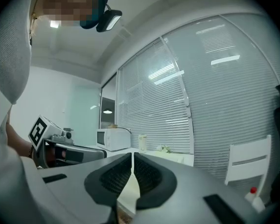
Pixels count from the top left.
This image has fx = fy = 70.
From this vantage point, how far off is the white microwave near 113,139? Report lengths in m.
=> 0.7
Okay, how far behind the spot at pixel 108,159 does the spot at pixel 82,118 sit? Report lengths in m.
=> 1.4
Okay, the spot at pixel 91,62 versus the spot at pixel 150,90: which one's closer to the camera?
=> spot at pixel 150,90
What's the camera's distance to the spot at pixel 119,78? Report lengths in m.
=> 1.5
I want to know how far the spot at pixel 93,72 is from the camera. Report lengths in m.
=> 2.0
